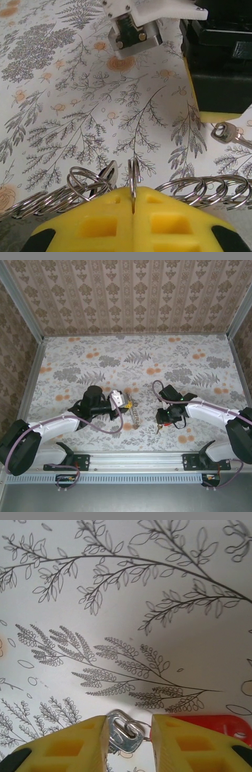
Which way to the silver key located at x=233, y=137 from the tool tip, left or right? That's right.
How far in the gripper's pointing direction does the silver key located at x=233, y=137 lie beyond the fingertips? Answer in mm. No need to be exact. Looks like 139 millimetres.
